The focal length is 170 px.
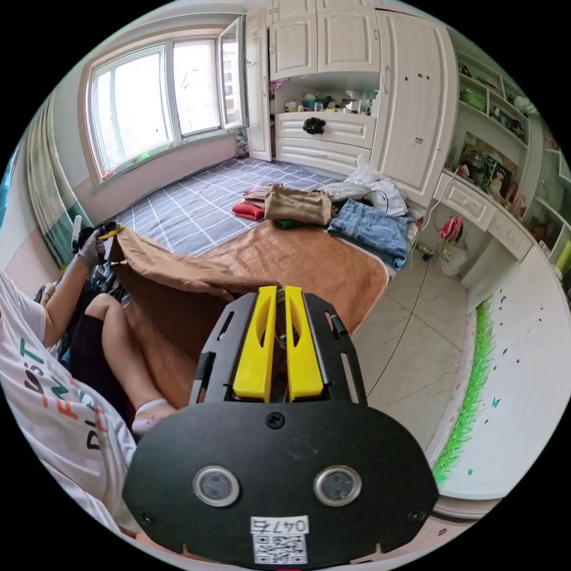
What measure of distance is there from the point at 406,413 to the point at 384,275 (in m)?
0.980

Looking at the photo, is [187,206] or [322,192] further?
[187,206]

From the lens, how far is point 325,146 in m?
1.309

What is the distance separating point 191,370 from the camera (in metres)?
0.461

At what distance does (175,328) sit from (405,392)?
4.630ft

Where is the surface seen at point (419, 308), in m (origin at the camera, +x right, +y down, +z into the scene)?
(1.230, 0.198, 1.274)

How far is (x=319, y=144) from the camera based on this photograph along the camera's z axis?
1.338 m

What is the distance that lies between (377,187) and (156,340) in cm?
164.0

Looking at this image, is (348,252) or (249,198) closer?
(348,252)

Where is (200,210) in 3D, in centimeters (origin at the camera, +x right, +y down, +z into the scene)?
(-68.6, -60.4, 120.7)

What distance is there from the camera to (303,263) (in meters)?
0.789

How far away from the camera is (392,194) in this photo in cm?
103.9

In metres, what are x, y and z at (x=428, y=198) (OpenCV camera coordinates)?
(1.119, -0.697, 0.963)

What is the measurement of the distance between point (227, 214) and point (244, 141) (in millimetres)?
1763

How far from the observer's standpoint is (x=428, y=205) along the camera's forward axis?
0.997m

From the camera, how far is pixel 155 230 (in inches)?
41.84

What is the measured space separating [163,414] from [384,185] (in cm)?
176.6

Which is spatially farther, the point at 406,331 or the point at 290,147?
the point at 290,147

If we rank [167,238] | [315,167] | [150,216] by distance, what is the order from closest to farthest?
[167,238] < [150,216] < [315,167]

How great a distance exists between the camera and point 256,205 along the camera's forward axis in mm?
1067

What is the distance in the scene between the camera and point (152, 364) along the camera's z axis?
0.462m

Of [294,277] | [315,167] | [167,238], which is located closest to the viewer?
[294,277]

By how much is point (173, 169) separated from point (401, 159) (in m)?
2.540
